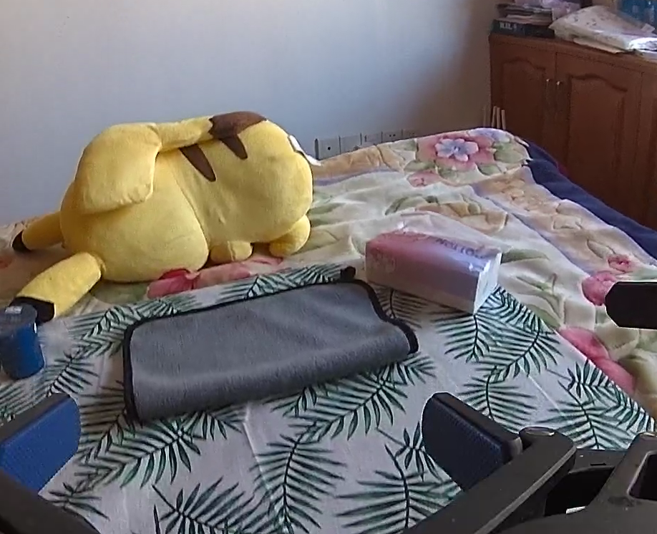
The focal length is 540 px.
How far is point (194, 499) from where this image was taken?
38.7cm

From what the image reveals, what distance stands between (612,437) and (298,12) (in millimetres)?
1628

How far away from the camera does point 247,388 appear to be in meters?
0.493

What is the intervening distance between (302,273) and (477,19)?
162.5cm

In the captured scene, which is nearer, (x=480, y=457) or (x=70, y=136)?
(x=480, y=457)

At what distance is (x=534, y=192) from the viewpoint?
1.003 meters

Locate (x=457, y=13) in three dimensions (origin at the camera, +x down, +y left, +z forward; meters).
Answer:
(-0.953, -0.516, 1.827)

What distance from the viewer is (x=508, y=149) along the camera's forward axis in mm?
1147

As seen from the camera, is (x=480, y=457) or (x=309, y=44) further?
(x=309, y=44)

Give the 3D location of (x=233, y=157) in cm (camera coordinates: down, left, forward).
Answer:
(-16.2, 13.7, 76.5)

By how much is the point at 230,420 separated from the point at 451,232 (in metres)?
0.359

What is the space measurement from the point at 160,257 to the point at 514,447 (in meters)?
0.688

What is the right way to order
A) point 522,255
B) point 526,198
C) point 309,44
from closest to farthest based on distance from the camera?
point 522,255
point 526,198
point 309,44

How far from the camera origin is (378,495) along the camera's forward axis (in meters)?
0.393

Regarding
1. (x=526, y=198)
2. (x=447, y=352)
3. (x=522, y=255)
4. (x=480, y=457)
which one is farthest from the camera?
(x=526, y=198)

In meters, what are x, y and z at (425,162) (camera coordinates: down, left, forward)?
(-0.224, -0.212, 1.123)

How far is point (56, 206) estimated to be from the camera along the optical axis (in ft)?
5.436

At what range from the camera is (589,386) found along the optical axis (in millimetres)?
493

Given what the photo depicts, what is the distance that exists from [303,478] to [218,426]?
10.1cm

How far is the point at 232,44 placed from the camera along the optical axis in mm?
1632

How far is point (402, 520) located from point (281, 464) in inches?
4.52

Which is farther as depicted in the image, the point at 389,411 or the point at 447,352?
the point at 447,352

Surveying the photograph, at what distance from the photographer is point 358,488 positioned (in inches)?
15.81
